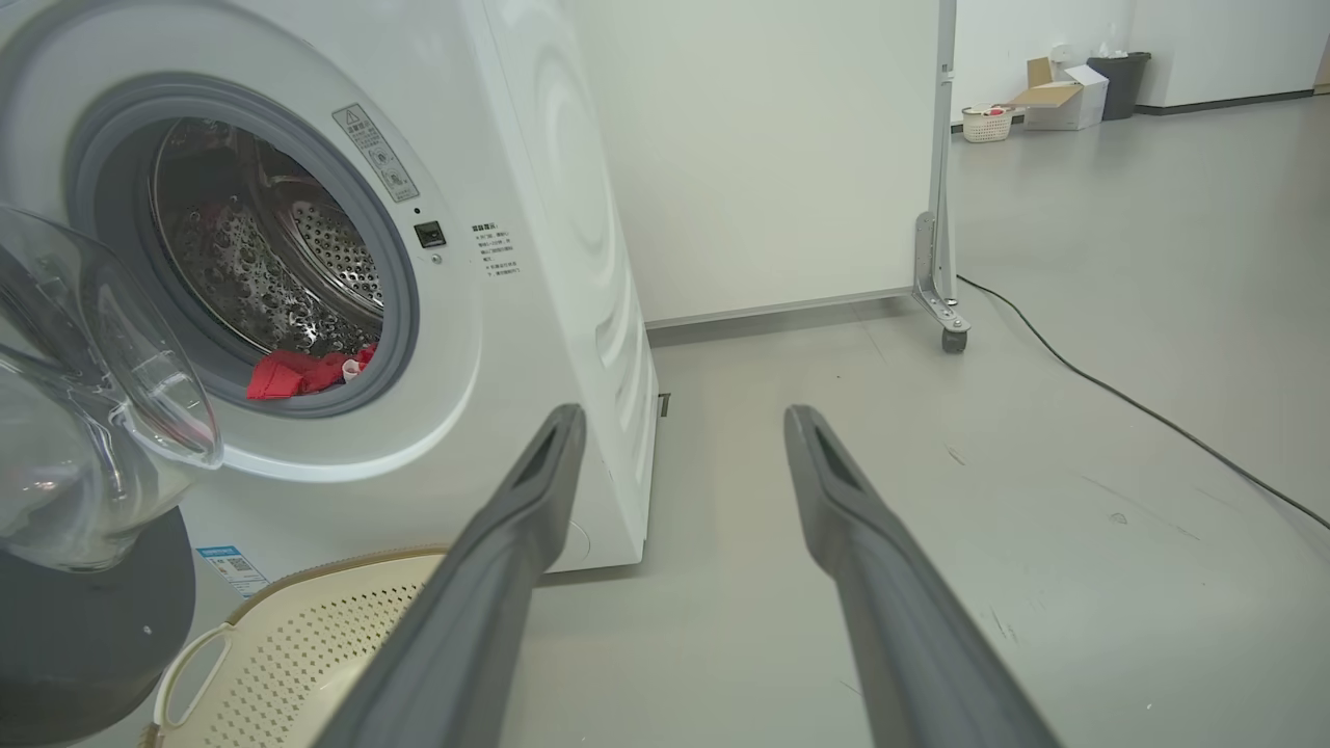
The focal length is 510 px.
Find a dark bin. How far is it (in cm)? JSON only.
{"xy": [1119, 69], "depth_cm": 205.6}
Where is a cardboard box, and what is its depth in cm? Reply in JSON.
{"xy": [1064, 102], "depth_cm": 216.4}
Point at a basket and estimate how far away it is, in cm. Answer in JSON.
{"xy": [302, 637], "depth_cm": 57.9}
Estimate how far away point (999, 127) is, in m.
2.332
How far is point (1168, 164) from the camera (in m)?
1.582
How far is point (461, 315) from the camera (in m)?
0.474
